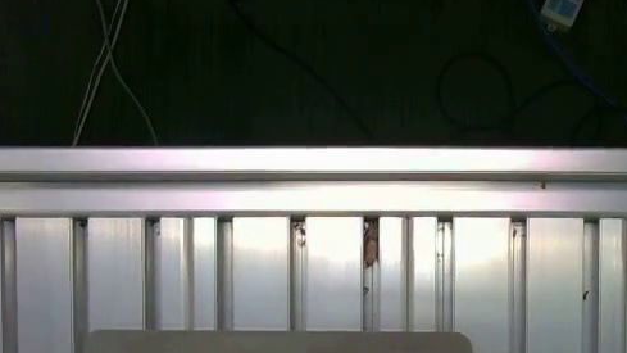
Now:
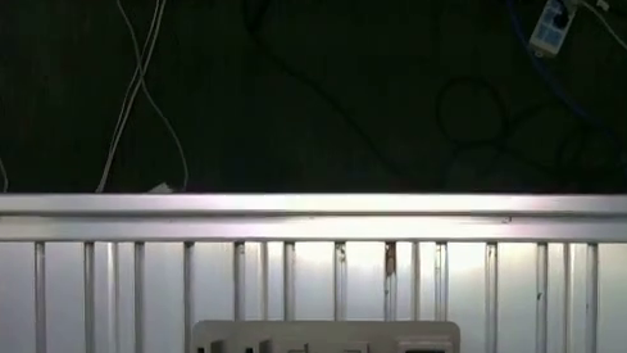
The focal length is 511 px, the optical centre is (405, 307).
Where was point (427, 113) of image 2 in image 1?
[426, 93]
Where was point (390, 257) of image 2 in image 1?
[371, 239]
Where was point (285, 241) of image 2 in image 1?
[219, 217]
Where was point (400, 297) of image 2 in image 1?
[386, 298]
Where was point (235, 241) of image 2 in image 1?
[146, 217]
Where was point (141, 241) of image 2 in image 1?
[11, 217]
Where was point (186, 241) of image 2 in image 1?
[76, 217]
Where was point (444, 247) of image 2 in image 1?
[449, 224]
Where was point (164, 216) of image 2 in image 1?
[45, 181]
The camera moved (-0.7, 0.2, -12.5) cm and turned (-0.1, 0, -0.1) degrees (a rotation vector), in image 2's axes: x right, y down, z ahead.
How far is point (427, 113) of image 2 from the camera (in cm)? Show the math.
Match in image 1: (426, 93)
Lens distortion: small
With the camera's turn undone = (426, 93) rotated by (0.1, 0, 0.1) degrees = (426, 92)
Disparity in y = 92 - 113 = -21 px
Pixels from centre = 92 - 307 = -215 px
Depth = (focal length * move down - pixels from centre * move ahead) / disparity = (511 * 0.2 - (-215) * (-12.5)) / (-21) = (102.2 - 2687.5) / (-21) = -2585.3 / (-21) = 123.1 cm
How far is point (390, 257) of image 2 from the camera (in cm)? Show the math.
Match in image 1: (371, 239)
Lens distortion: small
With the camera's turn undone = (371, 239) rotated by (0.1, 0, 0.1) degrees = (371, 238)
Disparity in x = 371 - 390 = -19 px
Pixels from centre = 371 - 405 = -34 px
Depth = (focal length * move right - pixels from centre * move ahead) / disparity = (511 * (-0.7) - (-34) * (-12.5)) / (-19) = (-357.7 - 425) / (-19) = -782.7 / (-19) = 41.2 cm
